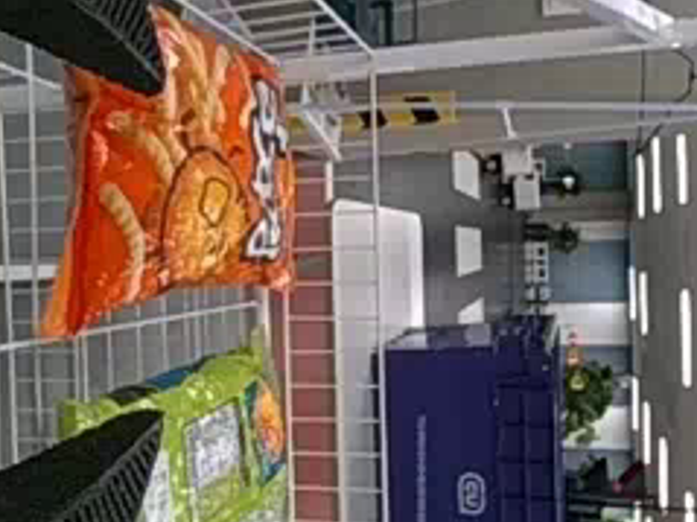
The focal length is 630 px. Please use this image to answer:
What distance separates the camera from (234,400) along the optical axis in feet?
1.271

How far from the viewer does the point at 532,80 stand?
2006mm

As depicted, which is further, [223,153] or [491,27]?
[491,27]

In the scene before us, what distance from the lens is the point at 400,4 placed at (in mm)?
2105

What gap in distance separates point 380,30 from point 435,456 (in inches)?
56.73

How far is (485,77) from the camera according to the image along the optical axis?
2.083 meters

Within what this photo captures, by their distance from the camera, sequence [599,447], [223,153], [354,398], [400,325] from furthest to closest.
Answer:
[599,447] > [400,325] > [354,398] > [223,153]

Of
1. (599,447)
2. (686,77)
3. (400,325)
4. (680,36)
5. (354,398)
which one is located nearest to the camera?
(680,36)

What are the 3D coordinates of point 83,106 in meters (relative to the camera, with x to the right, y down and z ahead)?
(-0.112, -0.066, 0.281)

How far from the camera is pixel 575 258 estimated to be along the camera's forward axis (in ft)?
27.372

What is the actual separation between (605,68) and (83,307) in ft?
6.406

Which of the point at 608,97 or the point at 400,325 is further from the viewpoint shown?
the point at 608,97

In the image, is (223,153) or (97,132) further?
(223,153)

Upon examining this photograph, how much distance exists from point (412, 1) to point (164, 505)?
198.8cm

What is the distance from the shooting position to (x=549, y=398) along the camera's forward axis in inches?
39.86

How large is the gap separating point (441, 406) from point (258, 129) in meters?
0.826

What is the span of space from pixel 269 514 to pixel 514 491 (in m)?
0.751

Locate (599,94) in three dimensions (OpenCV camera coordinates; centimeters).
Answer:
(78.9, -52.3, 190.4)

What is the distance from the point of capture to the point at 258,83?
38.3cm

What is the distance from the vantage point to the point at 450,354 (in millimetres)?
1089

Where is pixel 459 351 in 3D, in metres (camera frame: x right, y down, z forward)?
(0.193, 0.156, 1.081)

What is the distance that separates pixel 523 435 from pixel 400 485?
25.3cm

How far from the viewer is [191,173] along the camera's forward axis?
31.5 centimetres
